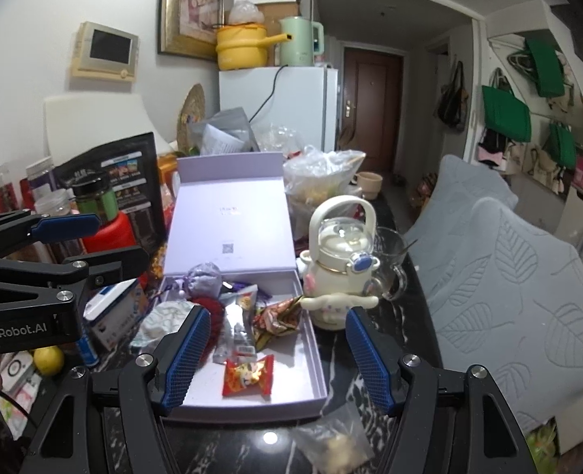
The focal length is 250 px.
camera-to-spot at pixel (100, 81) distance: 15.8 inches
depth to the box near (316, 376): 10.4 inches
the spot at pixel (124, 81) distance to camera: 18.6 inches
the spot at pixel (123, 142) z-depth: 14.7 inches
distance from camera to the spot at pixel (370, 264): 11.6 inches
